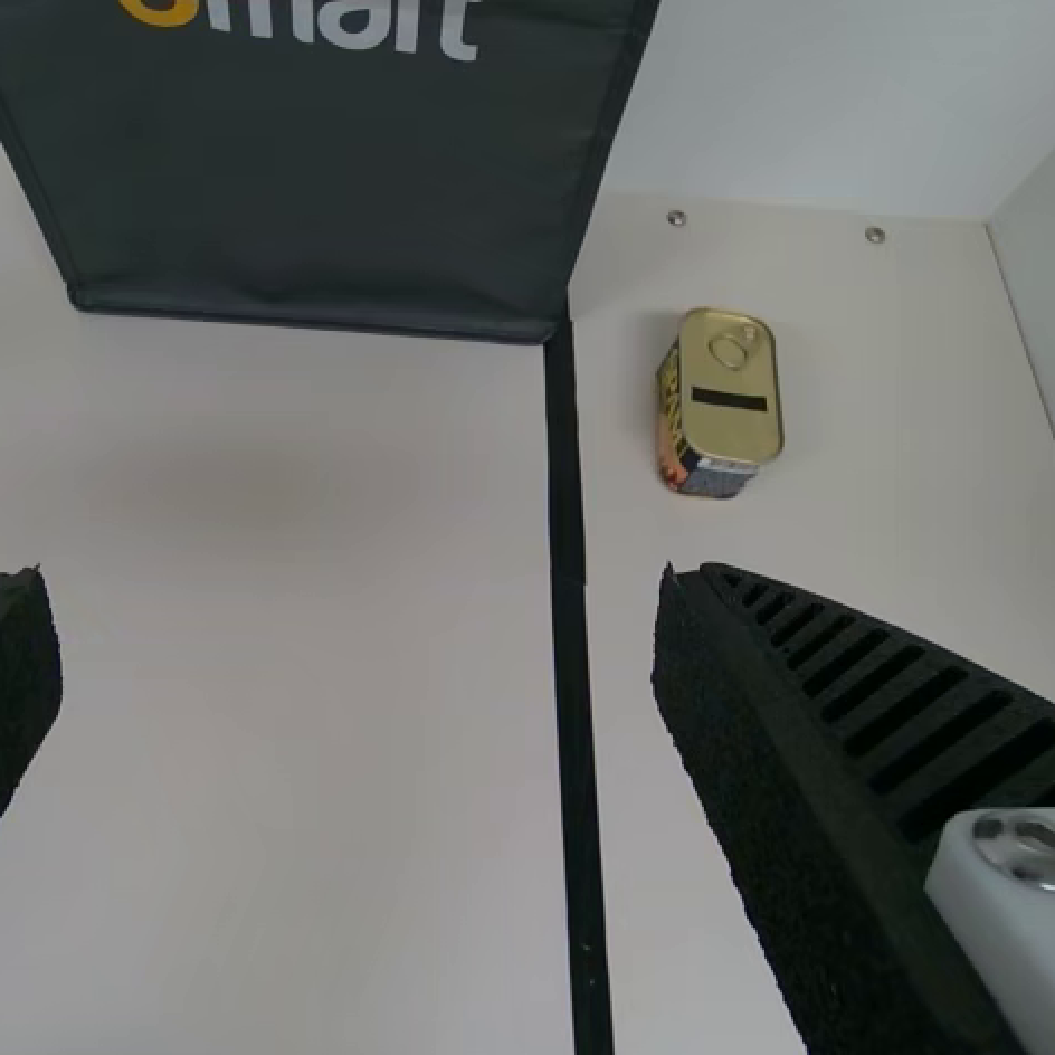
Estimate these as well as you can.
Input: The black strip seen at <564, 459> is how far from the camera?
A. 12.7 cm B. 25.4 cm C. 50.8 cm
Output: C. 50.8 cm
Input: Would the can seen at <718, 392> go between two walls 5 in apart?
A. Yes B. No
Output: A. Yes
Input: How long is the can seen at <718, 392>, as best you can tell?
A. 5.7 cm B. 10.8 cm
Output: B. 10.8 cm
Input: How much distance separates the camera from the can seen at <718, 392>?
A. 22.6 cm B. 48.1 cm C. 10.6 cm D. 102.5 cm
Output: B. 48.1 cm
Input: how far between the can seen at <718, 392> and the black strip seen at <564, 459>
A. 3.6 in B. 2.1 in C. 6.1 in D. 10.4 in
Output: A. 3.6 in
